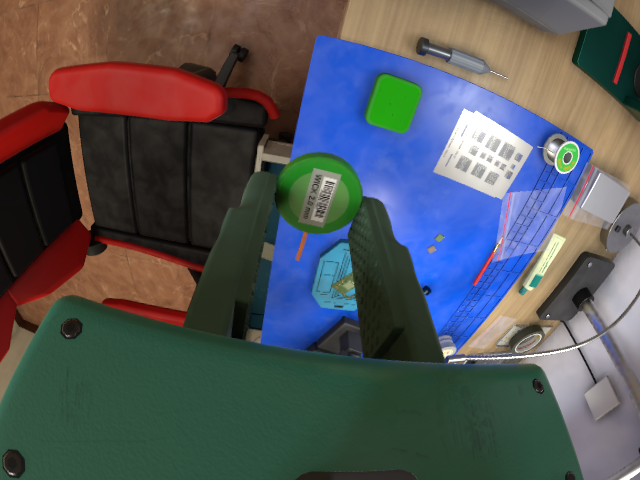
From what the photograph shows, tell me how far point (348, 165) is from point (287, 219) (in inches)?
1.38

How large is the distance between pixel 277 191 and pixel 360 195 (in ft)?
0.11

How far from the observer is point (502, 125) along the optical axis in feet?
0.96

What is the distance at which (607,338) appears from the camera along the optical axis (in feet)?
1.19

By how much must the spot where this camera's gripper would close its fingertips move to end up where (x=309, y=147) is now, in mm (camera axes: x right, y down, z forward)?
(-9, -76, 171)

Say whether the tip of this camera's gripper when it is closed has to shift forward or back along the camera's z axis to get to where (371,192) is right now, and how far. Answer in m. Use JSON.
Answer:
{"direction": "forward", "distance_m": 0.205}

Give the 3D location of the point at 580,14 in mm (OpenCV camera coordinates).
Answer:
(218, -189, 140)

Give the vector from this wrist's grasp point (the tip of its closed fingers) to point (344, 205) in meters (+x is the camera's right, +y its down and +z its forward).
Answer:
(0.013, 0.008, -0.016)

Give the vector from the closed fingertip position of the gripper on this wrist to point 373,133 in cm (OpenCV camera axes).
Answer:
(5.9, -8.9, 16.2)

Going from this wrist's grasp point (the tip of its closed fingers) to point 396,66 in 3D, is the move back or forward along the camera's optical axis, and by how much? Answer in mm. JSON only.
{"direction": "forward", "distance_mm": 118}

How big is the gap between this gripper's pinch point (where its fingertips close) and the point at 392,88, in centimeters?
18.5

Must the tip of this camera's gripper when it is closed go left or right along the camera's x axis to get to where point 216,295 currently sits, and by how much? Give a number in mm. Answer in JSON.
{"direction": "left", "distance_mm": 21}

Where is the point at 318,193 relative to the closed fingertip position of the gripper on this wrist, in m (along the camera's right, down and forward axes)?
(0.002, 0.003, -0.020)

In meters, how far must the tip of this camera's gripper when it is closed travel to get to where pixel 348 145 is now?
0.19

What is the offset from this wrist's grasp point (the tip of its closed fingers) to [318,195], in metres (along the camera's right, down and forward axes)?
(0.002, 0.004, -0.019)

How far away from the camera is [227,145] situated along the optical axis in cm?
59.9

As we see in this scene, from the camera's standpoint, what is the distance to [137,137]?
22.57 inches

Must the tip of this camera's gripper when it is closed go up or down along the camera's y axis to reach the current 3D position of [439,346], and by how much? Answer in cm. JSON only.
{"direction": "down", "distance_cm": 5.0}

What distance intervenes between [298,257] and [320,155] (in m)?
0.06

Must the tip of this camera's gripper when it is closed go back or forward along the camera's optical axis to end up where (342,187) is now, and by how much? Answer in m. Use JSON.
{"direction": "back", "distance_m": 0.021}
